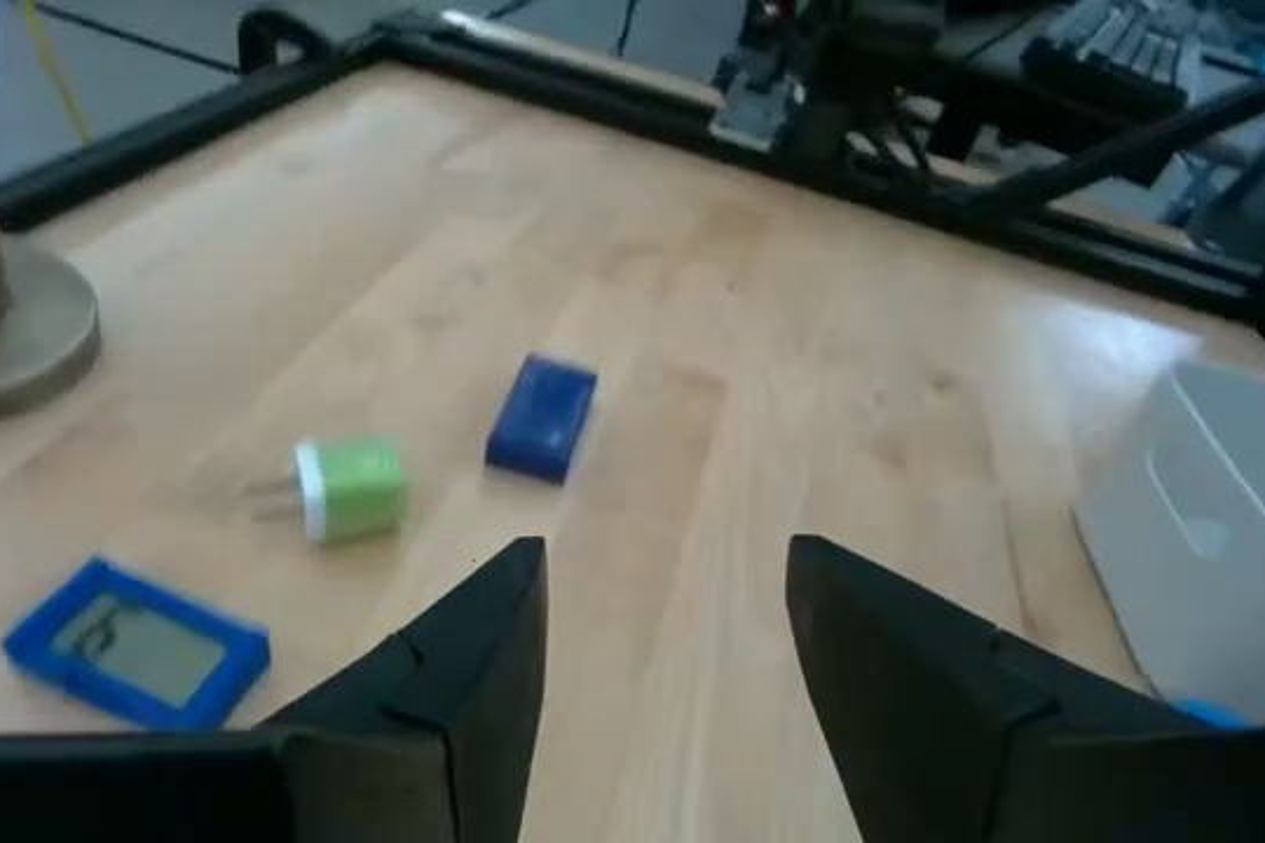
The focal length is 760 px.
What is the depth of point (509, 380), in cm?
36.1
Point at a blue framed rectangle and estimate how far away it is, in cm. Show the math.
Pixel: (134, 638)
Edges: (37, 606), (243, 696)
Span in pixels = sqrt((243 - 37)^2 + (696 - 606)^2) = 225 px
Real span: about 6.5 cm
Distance = focal length * real span / span in pixels = 760 * 6.5 / 225 = 22.0 cm
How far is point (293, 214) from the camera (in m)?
0.433
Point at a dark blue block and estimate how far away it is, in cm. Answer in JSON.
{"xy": [537, 417], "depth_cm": 31.9}
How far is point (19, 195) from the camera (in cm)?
36.8
